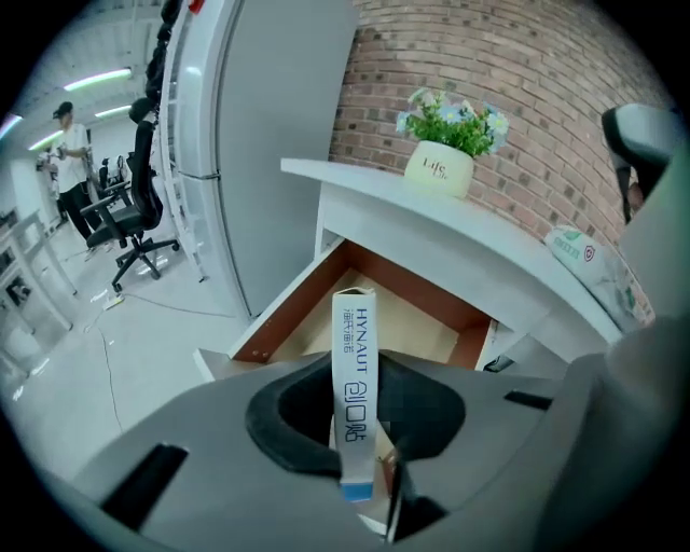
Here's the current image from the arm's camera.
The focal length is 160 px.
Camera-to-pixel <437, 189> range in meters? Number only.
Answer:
0.236
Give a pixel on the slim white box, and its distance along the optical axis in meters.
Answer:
<353, 367>, 0.086 m
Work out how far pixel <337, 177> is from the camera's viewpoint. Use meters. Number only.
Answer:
0.131
